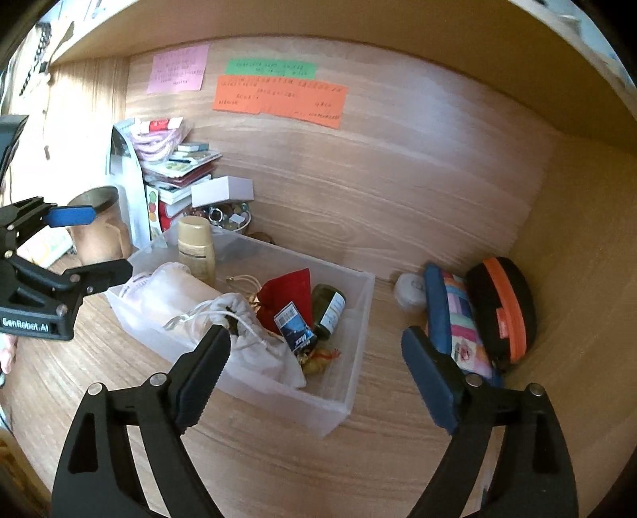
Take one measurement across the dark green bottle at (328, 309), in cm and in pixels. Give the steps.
Real size ≈ 5.8 cm
Endpoints: (328, 285), (328, 338)
Apparent size = 338 - 285 = 53 px
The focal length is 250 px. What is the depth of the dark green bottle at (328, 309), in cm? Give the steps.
Distance = focal length × real size / apparent size = 250 × 5.8 / 53 = 27.4 cm
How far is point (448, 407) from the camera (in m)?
0.06
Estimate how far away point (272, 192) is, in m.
0.37
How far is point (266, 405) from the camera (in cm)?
19.2
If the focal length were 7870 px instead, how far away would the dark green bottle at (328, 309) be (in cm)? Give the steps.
Distance = focal length × real size / apparent size = 7870 × 5.8 / 53 = 861.2 cm
